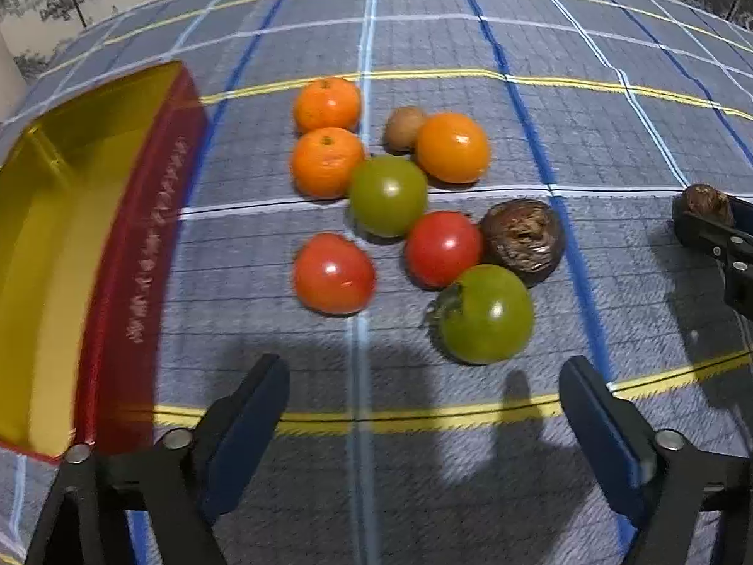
the green tomato located at 388,193, width
Options: 0.01 meters | 0.03 meters | 0.02 meters
0.03 meters
